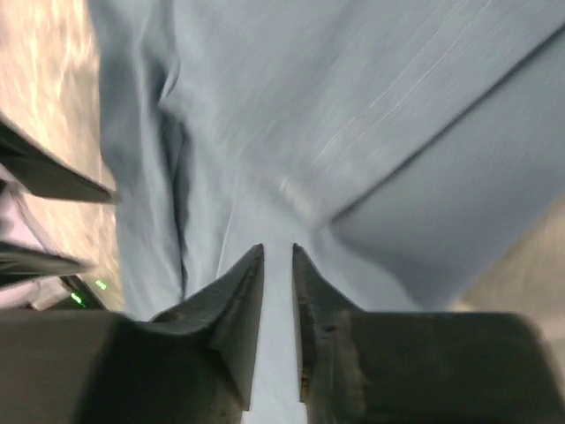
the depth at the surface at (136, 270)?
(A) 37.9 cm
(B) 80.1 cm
A
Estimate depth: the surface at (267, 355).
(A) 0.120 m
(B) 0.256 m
B
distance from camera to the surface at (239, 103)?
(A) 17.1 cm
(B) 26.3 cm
A
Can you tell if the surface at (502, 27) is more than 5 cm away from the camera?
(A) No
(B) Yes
B
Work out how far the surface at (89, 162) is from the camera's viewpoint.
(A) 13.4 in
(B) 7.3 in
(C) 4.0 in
A
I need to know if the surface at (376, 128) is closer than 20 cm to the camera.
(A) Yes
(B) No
A
